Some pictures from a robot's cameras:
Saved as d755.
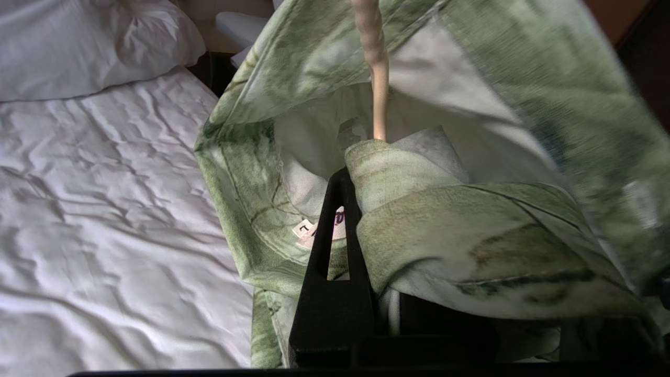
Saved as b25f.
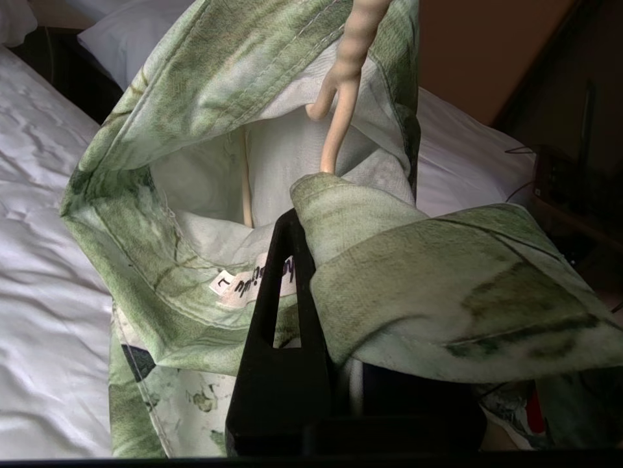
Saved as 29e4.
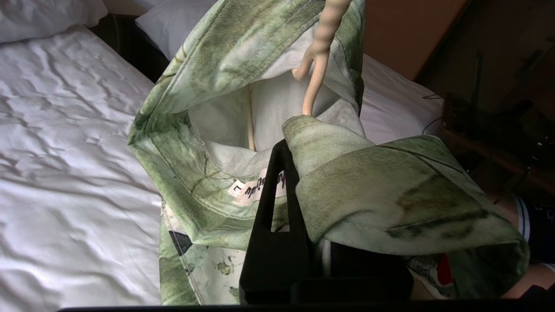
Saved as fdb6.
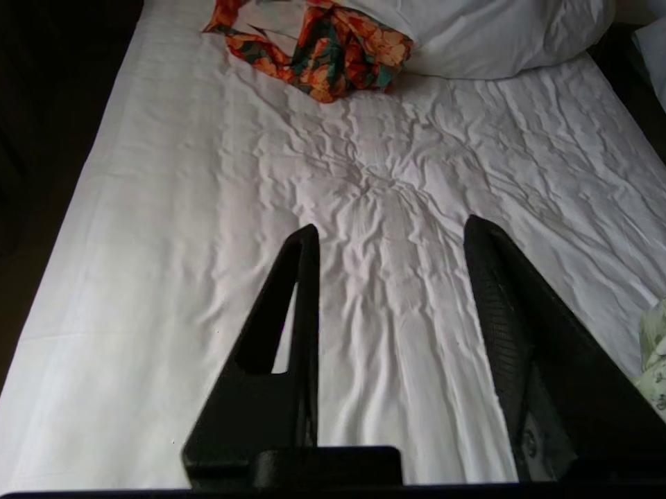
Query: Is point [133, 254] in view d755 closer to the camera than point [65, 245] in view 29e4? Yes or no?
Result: no
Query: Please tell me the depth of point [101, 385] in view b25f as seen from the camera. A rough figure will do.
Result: 39 centimetres
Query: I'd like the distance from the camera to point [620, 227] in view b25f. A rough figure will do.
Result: 83 centimetres
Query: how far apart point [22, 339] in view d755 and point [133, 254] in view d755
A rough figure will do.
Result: 14 centimetres
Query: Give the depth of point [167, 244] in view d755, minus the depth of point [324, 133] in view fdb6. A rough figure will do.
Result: -39 centimetres
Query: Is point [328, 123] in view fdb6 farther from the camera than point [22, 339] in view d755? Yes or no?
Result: yes
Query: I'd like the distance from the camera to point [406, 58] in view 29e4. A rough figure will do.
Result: 209 centimetres
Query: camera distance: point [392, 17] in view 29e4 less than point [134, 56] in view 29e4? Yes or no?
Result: no
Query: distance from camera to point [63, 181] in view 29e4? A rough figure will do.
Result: 45 centimetres
